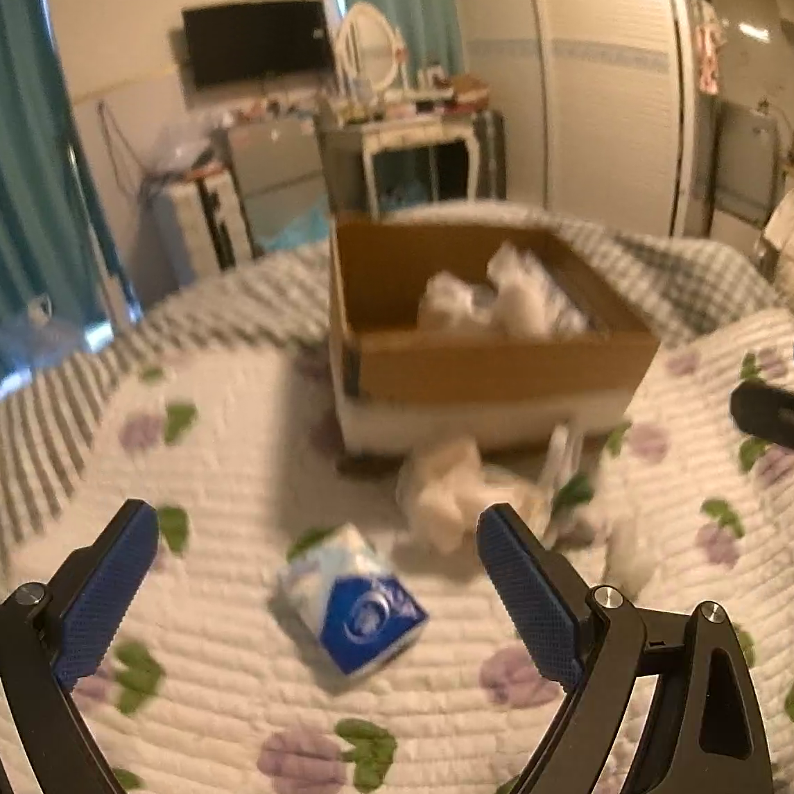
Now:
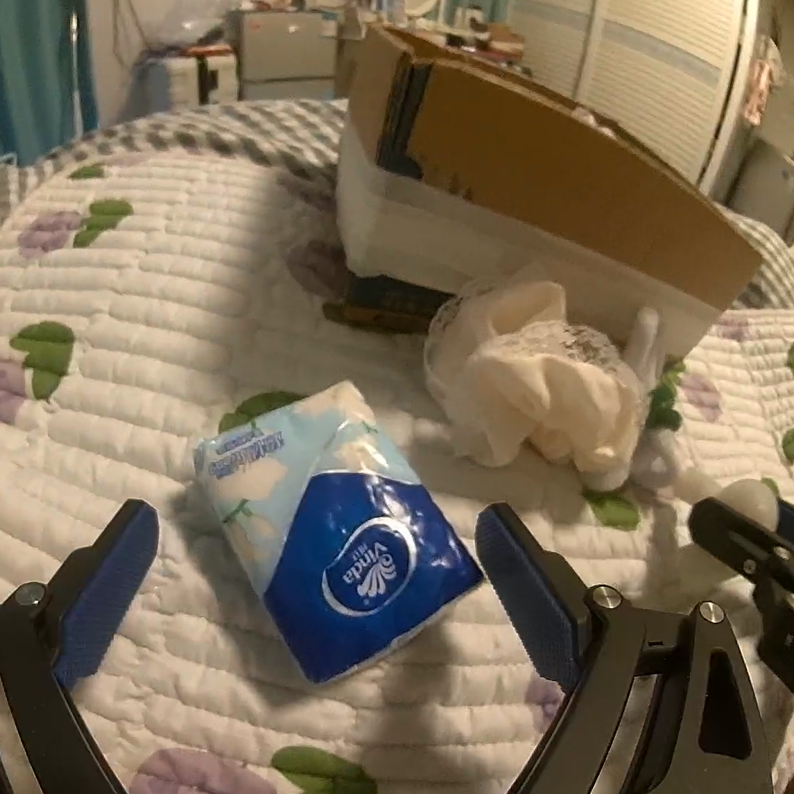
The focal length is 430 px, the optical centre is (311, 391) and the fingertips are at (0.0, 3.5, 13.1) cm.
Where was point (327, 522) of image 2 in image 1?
[344, 600]
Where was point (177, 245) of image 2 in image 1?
[236, 437]
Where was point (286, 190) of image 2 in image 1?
[301, 375]
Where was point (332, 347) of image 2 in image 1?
[345, 495]
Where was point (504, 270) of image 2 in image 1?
[436, 434]
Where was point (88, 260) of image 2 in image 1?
[179, 455]
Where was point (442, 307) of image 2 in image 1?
[403, 464]
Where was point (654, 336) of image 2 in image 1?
[565, 445]
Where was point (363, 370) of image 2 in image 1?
[365, 507]
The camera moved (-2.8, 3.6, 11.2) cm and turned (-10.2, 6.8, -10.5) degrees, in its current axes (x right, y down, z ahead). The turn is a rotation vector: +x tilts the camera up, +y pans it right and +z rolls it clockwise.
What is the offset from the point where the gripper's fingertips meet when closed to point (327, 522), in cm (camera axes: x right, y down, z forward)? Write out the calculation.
In image 1: (344, 600)
Lens distortion: large, but it has little effect on this depth
With the camera's turn undone = (344, 600) rotated by (10.2, -6.8, 10.5) degrees = (263, 511)
Disparity in x = 263 − 327 = -64 px
Pixels from centre = 263 − 311 = -48 px
Depth = (focal length × move right − pixels from centre × move ahead) / disparity = (430 × (-2.8) − (-48) × 11.2) / (-64) = (-1204 − (-537.6)) / (-64) = -666.4 / (-64) = 10.4 cm
Right of the camera ≈ 0.4 cm
Down from the camera ≈ 3.3 cm
From the fingertips = (right, down, depth) − fingertips = (0.4, 3.3, 10.4) − (0.0, 3.5, 13.1) = (0.4, -0.2, -2.7) cm
Between the fingers? maybe
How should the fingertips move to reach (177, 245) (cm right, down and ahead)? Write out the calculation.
In image 1: (236, 437)
Lens distortion: too large to triangulate
Depth ≈ 19.2 cm
Right of the camera ≈ -6.5 cm
Down from the camera ≈ -7.0 cm
From the fingertips = (right, down, depth) − fingertips = (-6.5, -7.0, 19.2) − (0.0, 3.5, 13.1) = (-6.5, -10.5, 6.1) cm
Between the fingers? no
